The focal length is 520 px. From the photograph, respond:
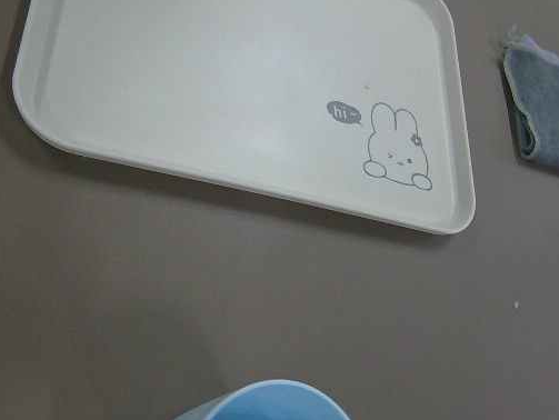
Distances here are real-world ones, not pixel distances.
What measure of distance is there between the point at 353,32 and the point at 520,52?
0.588 feet

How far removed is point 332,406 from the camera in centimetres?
19.1

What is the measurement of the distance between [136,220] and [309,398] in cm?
13.2

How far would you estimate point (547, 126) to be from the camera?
0.461 metres

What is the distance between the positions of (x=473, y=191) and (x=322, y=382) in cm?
18.9

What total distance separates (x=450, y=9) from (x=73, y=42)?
33.3 centimetres

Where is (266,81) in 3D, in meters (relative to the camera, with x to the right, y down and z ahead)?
(-0.009, -0.084, 0.341)

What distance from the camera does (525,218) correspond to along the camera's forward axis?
42.1 cm

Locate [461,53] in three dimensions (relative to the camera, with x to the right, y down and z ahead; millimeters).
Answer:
(156, -133, 456)

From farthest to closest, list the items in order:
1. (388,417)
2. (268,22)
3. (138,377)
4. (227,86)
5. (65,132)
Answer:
1. (268,22)
2. (227,86)
3. (388,417)
4. (65,132)
5. (138,377)

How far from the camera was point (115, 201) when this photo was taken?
267mm

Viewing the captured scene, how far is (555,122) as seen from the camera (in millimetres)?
469

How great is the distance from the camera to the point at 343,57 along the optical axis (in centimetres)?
38.3

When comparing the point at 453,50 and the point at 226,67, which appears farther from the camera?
the point at 453,50

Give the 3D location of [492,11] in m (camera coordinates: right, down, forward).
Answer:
(0.200, -0.186, 0.502)

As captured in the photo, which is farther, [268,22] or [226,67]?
[268,22]

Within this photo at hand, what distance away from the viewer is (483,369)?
347 millimetres

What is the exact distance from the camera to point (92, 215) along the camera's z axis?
0.259 meters

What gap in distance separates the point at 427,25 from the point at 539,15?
176mm

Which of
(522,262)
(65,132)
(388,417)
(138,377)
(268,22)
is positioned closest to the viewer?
(138,377)

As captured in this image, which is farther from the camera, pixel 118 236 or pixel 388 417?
pixel 388 417

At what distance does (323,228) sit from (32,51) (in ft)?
0.629

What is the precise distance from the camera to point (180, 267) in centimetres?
27.1
